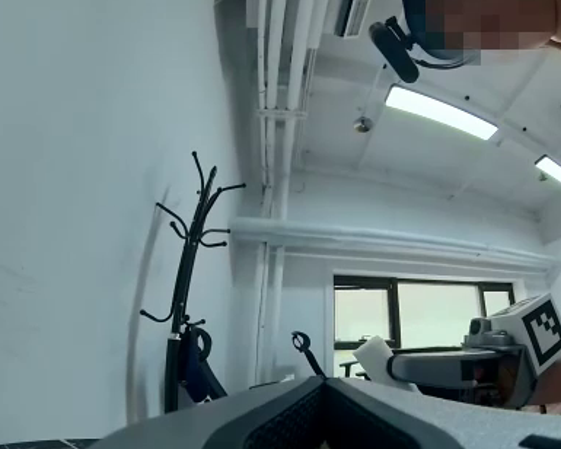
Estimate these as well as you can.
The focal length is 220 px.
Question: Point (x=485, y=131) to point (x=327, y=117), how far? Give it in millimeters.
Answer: Approximately 1736 millimeters.

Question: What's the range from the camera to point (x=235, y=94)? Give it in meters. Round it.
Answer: Somewhere near 1.91 meters.

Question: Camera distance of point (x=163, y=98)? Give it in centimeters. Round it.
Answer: 90 centimeters, roughly.

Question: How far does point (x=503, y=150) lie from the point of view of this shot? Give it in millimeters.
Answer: Depth: 2119 millimeters.

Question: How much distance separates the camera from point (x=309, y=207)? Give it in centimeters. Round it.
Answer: It's 267 centimeters away.

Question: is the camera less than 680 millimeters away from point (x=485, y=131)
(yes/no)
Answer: No.

